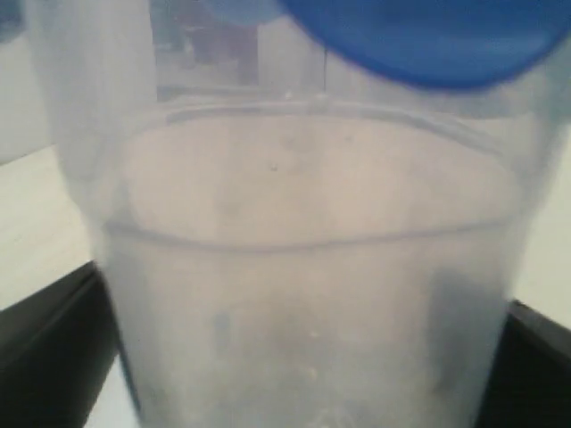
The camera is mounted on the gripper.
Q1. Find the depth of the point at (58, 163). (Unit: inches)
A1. 17.0 in.

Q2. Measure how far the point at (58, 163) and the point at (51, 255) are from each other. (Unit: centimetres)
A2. 18.2 cm.

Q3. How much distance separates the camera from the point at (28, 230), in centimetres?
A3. 31.0 cm.

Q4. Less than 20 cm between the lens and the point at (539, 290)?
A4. No.

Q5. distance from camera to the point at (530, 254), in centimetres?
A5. 28.1 cm.

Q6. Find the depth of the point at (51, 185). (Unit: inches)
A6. 15.1 in.

